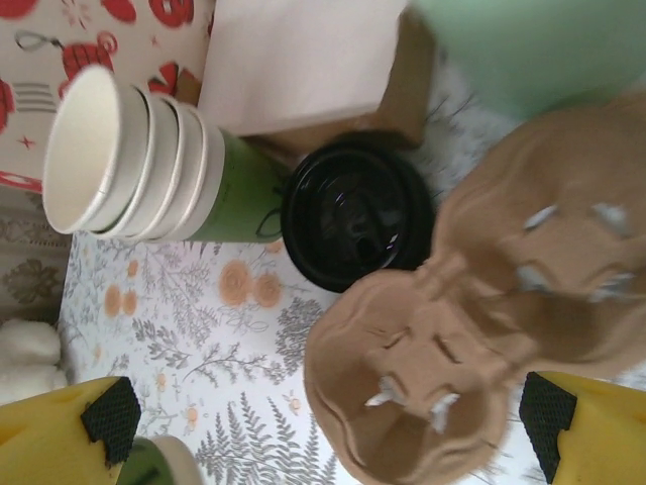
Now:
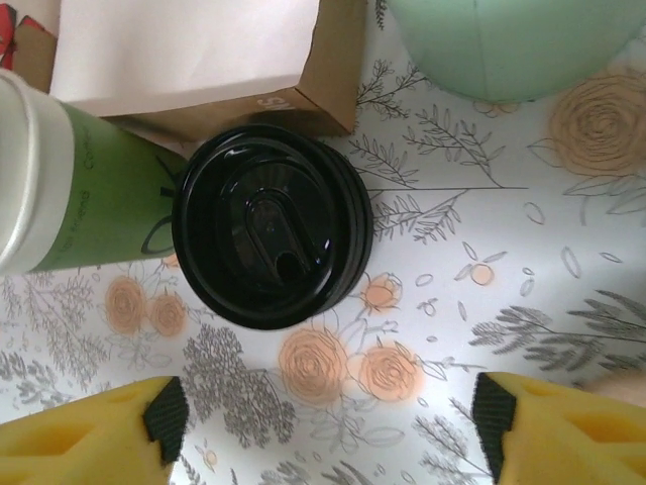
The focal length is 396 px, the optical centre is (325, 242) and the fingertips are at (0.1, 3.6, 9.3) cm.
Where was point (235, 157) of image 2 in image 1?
[332, 163]
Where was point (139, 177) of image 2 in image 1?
[261, 178]
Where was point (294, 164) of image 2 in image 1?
[375, 170]
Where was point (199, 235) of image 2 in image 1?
[299, 221]
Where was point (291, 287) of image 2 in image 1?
[365, 263]
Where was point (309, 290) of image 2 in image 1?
[379, 265]
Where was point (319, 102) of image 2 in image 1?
[394, 123]
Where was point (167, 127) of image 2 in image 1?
[280, 144]
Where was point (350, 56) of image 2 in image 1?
[419, 88]
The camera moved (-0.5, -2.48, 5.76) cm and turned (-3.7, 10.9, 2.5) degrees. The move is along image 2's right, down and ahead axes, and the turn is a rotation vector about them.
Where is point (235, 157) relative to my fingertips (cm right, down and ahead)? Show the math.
In image 1: (332, 163)
Lens distortion: small
With the camera's turn undone = (332, 163) rotated by (3.7, -10.9, -2.5) degrees = (251, 136)
Parallax in y = 136 - 157 = -21 px
Pixels from centre = 136 - 242 = -106 px
Depth = (focal length * move down - pixels from centre * move ahead) / parallax = (396 * (-2.48) - (-106) * 5.76) / (-21) = (-982.08 - (-610.56)) / (-21) = -371.52 / (-21) = 17.7 cm
Right of the camera = (x - centre x) * depth / focal length = (235 - 325) * 17.7 / 396 = -4.0 cm
Down from the camera = (y - centre y) * depth / focal length = (157 - 242) * 17.7 / 396 = -3.8 cm
From the fingertips = (right, down, depth) - fingertips = (-4.0, -3.8, 17.7) - (0.1, 3.6, 9.3) = (-4.1, -7.4, 8.4) cm
Between the fingers? no
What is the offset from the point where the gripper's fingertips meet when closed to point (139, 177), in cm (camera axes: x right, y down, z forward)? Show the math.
In image 1: (261, 178)
Lens distortion: small
With the camera's turn undone = (261, 178) rotated by (3.7, -10.9, -2.5) degrees = (175, 152)
Parallax in x = 175 - 139 = 36 px
Pixels from centre = 175 - 325 = -150 px
Depth = (focal length * move right - pixels from centre * move ahead) / parallax = (396 * (-0.5) - (-150) * 5.76) / 36 = (-198 - (-864)) / 36 = 666 / 36 = 18.5 cm
Right of the camera = (x - centre x) * depth / focal length = (139 - 325) * 18.5 / 396 = -8.7 cm
Down from the camera = (y - centre y) * depth / focal length = (177 - 242) * 18.5 / 396 = -3.0 cm
From the fingertips = (right, down, depth) - fingertips = (-8.7, -3.0, 18.5) - (0.1, 3.6, 9.3) = (-8.8, -6.6, 9.2) cm
Between the fingers? no
